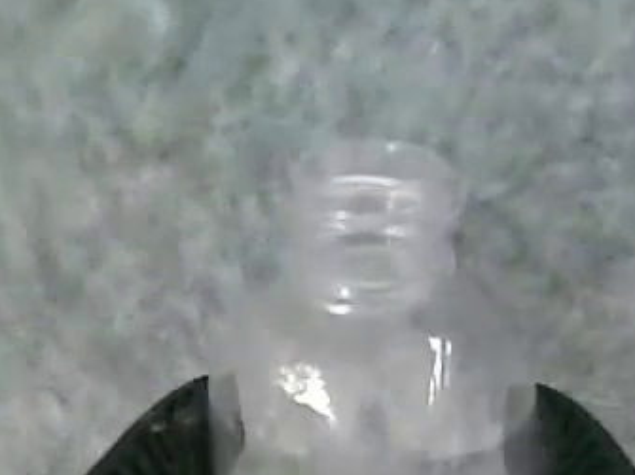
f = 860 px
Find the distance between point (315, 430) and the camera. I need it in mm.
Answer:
137
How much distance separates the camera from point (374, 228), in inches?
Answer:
5.2
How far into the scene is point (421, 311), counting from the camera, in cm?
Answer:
13.2
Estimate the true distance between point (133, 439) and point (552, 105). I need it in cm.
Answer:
7.6
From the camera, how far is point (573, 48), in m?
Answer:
0.121
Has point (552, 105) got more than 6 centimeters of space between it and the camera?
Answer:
yep
